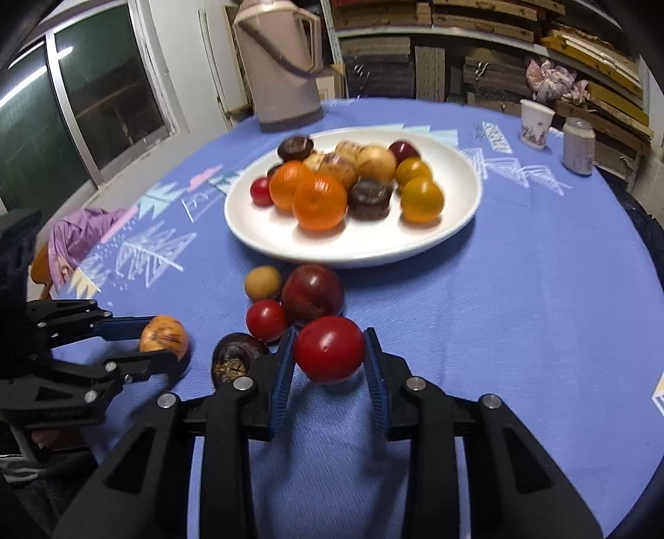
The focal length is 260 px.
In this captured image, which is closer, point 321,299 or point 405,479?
point 405,479

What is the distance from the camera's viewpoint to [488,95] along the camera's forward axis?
2.858ft

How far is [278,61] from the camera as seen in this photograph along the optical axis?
36.9 centimetres

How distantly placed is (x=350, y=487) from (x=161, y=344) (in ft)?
0.48

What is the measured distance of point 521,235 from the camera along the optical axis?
0.19 m

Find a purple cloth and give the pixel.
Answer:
[79,232]

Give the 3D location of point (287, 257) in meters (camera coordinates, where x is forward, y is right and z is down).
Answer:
(0.168, -0.027, -0.010)

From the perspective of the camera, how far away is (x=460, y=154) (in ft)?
0.75

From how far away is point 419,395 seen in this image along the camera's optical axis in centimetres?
7.1

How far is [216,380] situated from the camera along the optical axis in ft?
0.44

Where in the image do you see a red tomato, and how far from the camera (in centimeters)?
(330, 349), 10.4 centimeters

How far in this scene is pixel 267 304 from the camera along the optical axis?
0.525 ft

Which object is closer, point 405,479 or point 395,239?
point 405,479

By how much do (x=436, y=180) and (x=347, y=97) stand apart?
1.36 metres

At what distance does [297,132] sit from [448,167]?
359 millimetres

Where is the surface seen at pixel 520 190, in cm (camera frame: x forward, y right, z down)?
(23.4, 23.5, -10.2)

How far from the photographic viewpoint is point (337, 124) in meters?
0.47

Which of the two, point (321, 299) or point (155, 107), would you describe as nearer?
point (321, 299)

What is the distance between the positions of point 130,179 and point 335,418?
4.702 feet
